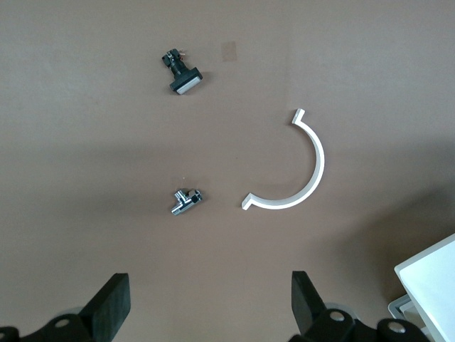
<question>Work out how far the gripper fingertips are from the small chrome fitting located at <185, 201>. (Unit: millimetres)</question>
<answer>321 mm</answer>
